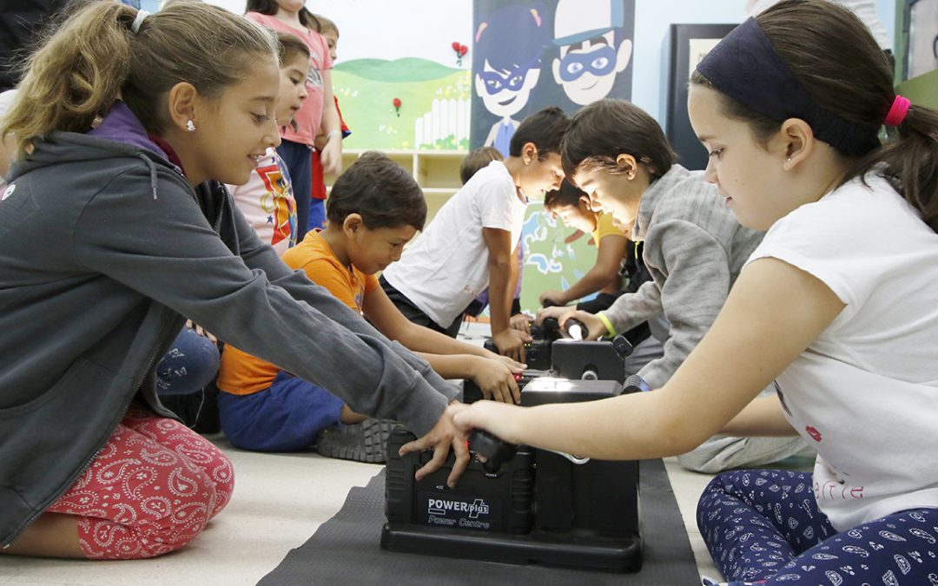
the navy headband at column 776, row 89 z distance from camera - 152 cm
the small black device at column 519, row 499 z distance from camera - 175 cm
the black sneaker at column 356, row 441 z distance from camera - 244 cm
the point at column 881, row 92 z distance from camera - 153 cm
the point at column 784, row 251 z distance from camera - 140 cm
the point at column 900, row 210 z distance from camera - 146 cm
